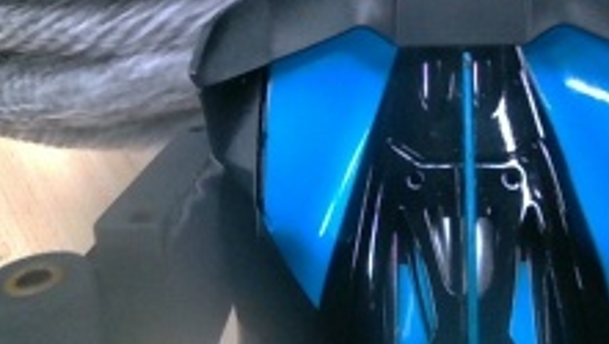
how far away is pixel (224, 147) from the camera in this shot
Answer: 8.0 centimetres
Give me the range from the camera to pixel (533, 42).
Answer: 7.5 centimetres
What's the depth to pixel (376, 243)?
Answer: 8.2 centimetres
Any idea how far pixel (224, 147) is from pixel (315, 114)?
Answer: 1.3 centimetres
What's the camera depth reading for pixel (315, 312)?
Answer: 7.9 centimetres
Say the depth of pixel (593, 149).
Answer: 7.2 centimetres
